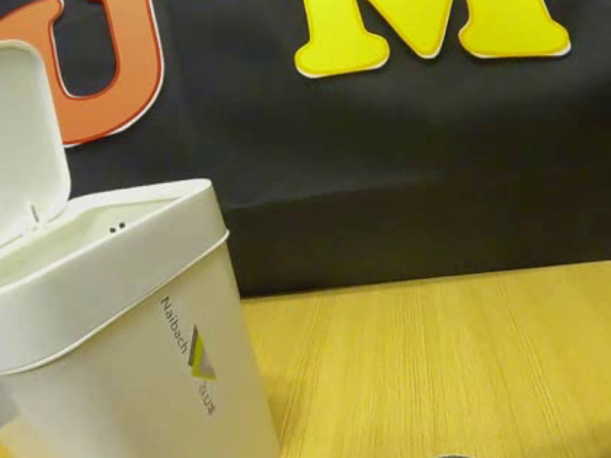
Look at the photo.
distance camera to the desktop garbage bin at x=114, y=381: 222 mm.
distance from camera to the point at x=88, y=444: 215 mm.
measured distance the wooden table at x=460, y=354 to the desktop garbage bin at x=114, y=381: 396 mm.
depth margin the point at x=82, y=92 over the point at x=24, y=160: 213 mm.
